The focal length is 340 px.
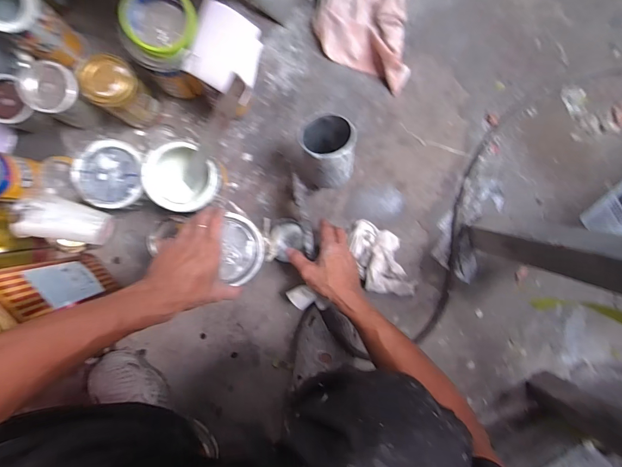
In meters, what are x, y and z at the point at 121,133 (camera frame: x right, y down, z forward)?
(-0.341, -0.181, 0.626)

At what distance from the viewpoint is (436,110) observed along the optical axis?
68.6 centimetres

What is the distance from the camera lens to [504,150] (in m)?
0.709

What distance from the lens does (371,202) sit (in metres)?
0.679

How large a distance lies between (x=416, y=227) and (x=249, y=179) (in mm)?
342

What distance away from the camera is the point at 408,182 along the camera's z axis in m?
0.685

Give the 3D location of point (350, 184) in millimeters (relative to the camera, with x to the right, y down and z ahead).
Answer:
(77, -94, 662)

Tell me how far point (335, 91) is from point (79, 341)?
0.565m

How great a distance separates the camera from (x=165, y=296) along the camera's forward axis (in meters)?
0.398

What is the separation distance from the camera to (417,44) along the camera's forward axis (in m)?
0.663

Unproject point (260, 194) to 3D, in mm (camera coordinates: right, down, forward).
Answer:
(-96, -75, 652)

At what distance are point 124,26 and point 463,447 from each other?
62.6 cm

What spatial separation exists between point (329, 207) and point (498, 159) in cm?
37.2

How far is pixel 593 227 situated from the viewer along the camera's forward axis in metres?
0.762

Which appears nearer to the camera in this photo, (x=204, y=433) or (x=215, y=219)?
(x=215, y=219)

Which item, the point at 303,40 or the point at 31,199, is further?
the point at 303,40

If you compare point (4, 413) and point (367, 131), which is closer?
point (4, 413)

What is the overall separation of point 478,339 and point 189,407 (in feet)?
1.949

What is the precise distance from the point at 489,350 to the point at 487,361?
0.078 ft

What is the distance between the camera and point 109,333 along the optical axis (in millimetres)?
348

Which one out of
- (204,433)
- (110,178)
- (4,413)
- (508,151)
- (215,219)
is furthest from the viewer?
(508,151)

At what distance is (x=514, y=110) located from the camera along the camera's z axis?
700mm

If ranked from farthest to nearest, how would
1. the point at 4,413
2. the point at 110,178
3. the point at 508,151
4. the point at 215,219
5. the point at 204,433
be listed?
1. the point at 508,151
2. the point at 204,433
3. the point at 110,178
4. the point at 215,219
5. the point at 4,413
